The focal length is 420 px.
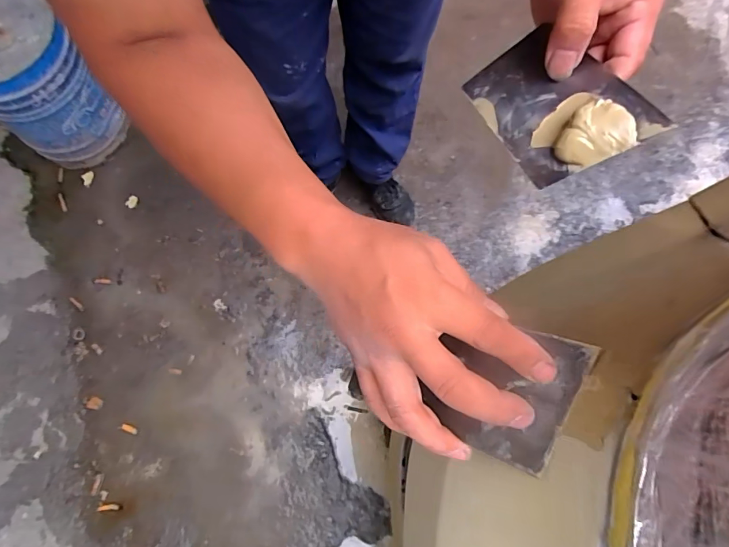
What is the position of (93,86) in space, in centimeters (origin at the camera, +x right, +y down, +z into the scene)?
(-66.0, -45.6, 94.6)

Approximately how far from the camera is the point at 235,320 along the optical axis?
1.034 m

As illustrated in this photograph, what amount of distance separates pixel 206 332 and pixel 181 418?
8.18 inches

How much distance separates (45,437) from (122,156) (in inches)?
29.44

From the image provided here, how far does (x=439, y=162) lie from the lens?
120.6 centimetres

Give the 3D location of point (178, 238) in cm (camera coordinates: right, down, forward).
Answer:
(-50.4, -9.4, 108.4)

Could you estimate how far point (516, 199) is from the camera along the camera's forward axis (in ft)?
3.820

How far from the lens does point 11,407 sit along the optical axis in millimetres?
961

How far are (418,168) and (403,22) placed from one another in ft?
1.837

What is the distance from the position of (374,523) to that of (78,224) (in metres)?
1.079

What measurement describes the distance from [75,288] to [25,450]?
39.4 centimetres

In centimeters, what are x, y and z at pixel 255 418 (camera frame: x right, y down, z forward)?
(-26.6, 34.6, 100.0)

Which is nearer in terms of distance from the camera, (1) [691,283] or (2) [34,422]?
(1) [691,283]

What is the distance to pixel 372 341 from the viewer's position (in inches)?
9.49

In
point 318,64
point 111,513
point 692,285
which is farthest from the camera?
point 111,513

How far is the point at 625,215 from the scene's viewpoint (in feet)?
3.895

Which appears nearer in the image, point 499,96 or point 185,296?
point 499,96

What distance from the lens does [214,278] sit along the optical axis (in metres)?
1.066

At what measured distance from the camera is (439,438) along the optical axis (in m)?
0.244

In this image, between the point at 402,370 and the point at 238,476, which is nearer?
the point at 402,370

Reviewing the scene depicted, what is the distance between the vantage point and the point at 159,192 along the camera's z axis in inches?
43.66

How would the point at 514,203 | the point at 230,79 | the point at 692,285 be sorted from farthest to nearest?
the point at 514,203, the point at 230,79, the point at 692,285

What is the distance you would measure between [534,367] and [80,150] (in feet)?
4.093
